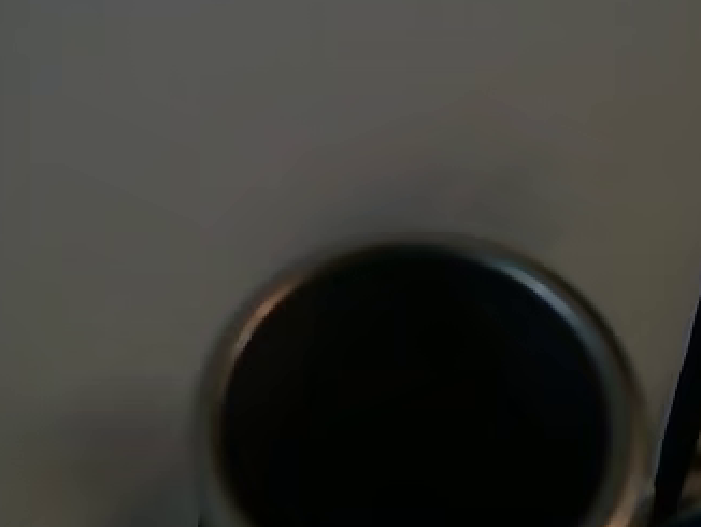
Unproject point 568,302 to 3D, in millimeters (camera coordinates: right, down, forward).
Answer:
(20, 4, 80)

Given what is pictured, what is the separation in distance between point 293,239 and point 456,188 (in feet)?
0.279

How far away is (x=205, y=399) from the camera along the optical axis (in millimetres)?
77

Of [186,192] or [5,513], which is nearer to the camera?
[186,192]

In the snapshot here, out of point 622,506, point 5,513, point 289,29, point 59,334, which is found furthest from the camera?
point 5,513

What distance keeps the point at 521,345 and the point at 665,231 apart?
44.8 centimetres

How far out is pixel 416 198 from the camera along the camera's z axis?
422 mm

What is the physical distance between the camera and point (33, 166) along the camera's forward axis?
0.342 meters

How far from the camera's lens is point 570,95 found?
0.407 metres

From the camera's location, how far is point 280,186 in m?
0.389

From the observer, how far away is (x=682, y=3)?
391 mm

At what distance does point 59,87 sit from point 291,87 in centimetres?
9.3

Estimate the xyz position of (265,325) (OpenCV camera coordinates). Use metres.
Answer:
(-0.008, 0.006, 0.083)

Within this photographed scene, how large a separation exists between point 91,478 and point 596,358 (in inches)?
17.94

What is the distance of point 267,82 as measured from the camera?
0.350 meters

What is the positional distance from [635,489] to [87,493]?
0.468 metres

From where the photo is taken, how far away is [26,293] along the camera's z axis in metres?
0.384

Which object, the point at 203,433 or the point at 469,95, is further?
the point at 469,95

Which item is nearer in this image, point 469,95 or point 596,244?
point 469,95

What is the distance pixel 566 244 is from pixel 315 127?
180 mm

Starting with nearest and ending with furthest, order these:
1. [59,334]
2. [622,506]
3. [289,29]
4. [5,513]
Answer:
[622,506], [289,29], [59,334], [5,513]

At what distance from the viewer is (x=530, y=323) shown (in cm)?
8.4

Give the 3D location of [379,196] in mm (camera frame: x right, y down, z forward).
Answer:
(14, -32, 413)
